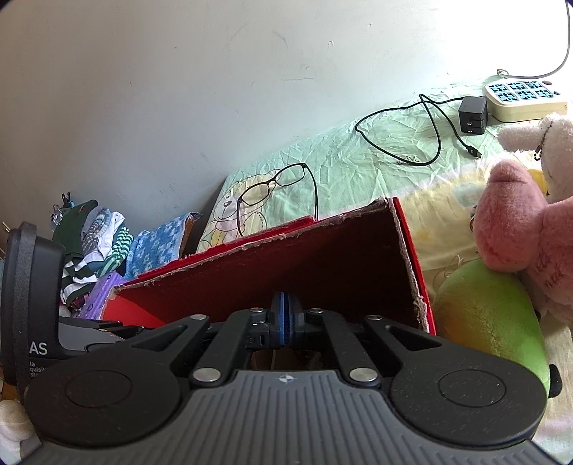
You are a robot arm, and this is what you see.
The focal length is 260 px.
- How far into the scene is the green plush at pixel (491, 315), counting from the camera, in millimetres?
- 118 millimetres
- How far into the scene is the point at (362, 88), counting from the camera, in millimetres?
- 471 millimetres
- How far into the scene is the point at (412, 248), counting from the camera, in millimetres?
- 117 millimetres
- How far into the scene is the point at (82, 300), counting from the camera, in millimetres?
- 541 millimetres
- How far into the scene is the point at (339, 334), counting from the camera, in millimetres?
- 76 millimetres
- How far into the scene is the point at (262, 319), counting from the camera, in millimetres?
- 96 millimetres
